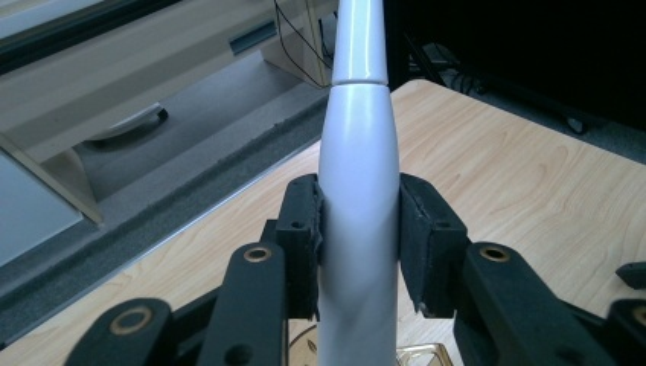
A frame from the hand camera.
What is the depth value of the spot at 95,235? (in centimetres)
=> 131 cm
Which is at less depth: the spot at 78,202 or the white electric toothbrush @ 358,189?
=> The white electric toothbrush @ 358,189
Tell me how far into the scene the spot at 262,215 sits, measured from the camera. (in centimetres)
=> 40 cm
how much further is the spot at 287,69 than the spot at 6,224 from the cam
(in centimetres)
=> 71 cm
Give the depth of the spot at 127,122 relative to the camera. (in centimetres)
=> 164 cm
